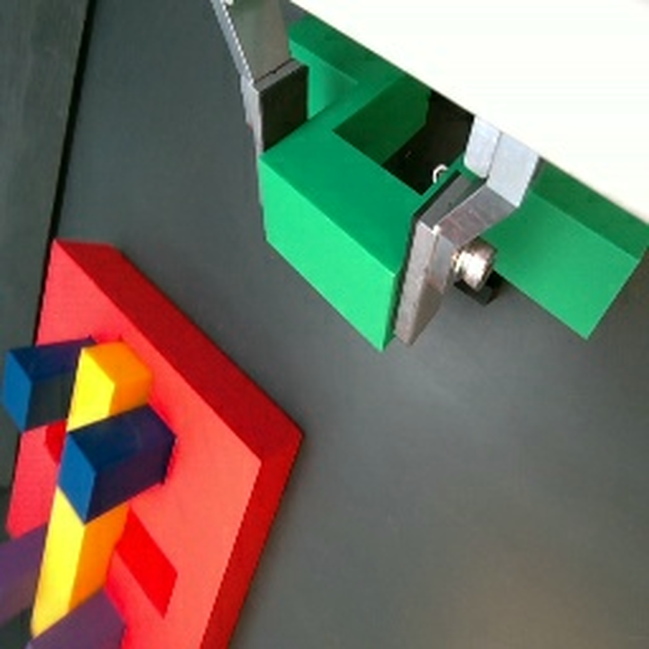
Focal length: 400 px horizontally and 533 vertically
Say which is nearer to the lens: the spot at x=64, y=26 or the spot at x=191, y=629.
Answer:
the spot at x=191, y=629
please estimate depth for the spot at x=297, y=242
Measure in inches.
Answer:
6 inches
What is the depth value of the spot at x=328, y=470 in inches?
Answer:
11 inches
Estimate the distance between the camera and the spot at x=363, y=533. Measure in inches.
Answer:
10 inches
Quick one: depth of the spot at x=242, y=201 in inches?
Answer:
12 inches
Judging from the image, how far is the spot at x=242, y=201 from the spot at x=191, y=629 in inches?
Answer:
9 inches
